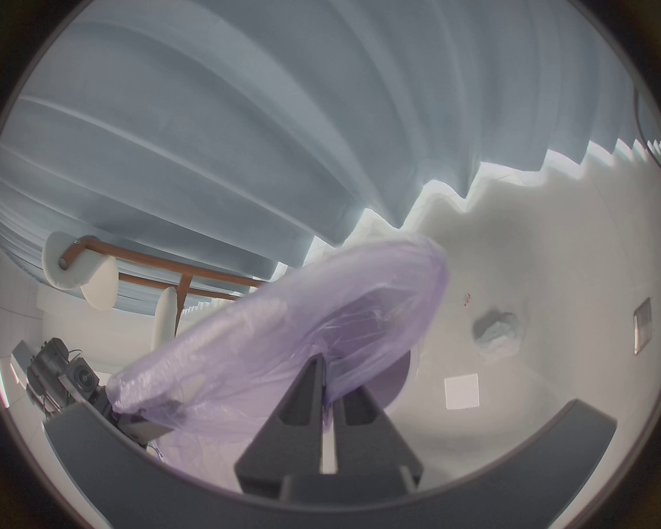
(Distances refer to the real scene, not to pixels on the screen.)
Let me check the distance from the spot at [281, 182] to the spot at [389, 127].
24.0 centimetres
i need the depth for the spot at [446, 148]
29.0 centimetres
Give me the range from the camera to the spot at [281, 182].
34.6 centimetres
